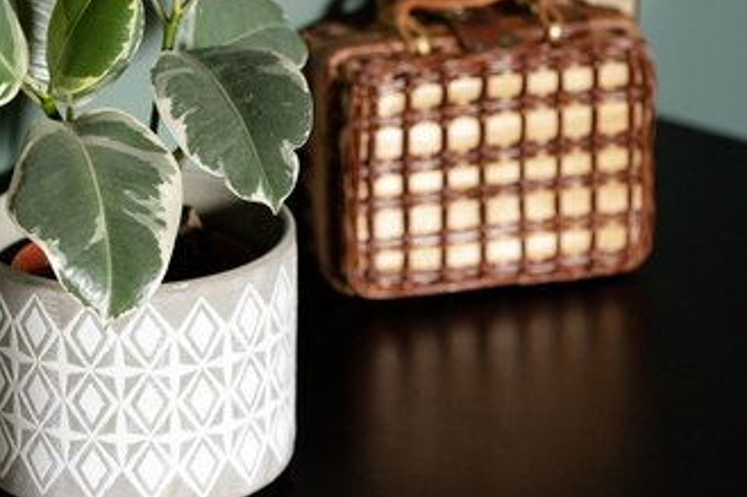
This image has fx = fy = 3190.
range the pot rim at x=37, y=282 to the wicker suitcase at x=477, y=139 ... 0.4 meters
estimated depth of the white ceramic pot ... 1.7 meters
